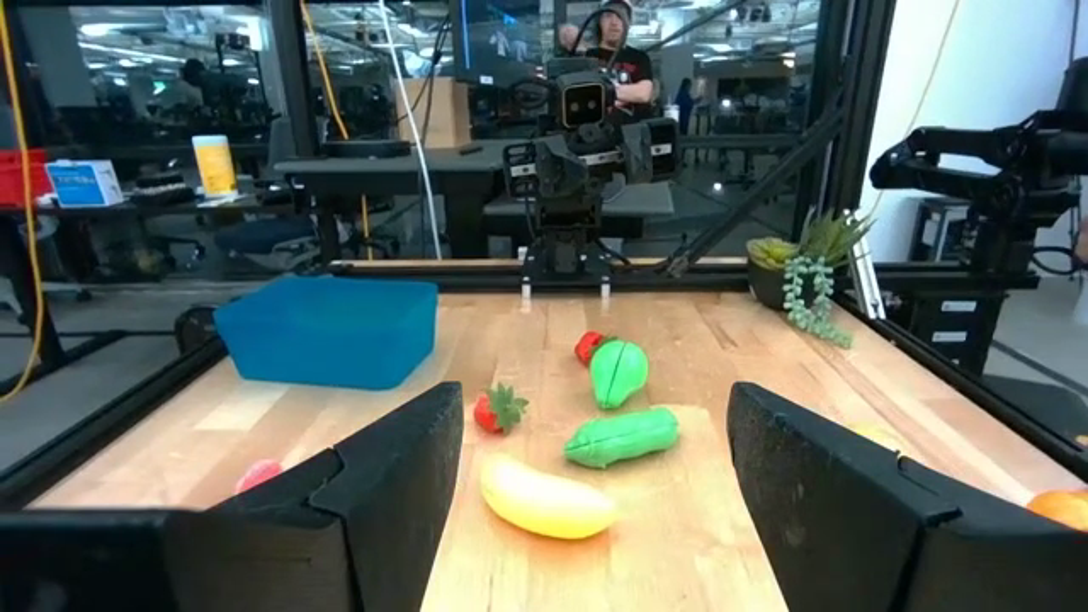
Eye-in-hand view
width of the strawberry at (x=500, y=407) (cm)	4
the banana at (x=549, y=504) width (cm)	3
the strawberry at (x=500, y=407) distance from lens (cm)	43
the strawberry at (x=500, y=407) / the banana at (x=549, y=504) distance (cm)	12
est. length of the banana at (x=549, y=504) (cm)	9
